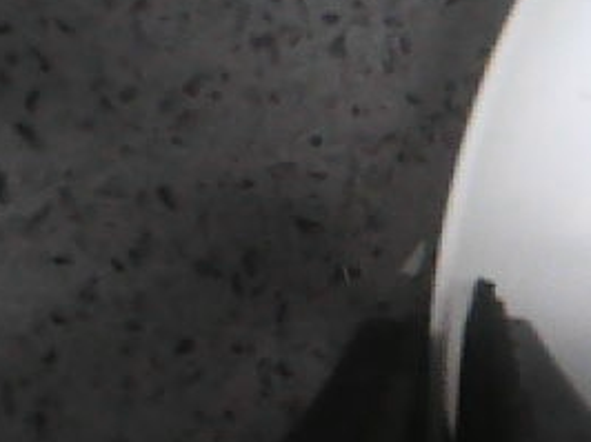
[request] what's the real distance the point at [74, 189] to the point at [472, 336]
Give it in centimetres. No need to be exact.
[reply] 5
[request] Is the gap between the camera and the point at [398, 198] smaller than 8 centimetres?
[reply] No.
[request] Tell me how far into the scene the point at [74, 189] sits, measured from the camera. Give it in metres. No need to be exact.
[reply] 0.13
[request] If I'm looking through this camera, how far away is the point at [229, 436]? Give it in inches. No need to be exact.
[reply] 5
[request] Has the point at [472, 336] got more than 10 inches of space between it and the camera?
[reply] No.
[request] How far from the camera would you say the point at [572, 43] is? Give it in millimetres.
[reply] 139
